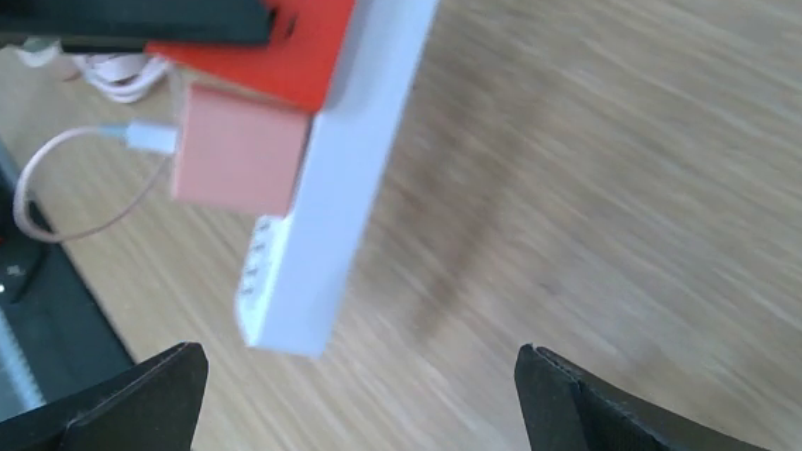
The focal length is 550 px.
(1) The pink charger, left of the hand or right of it?
Solution: Compared with the jaws, the pink charger is off to the left.
(2) How far forward along the tool axis does the pink charger sit relative to the gripper's fingertips? Use centimetres. Round it.
Solution: The gripper's remaining advance to be level with the pink charger is 8 cm.
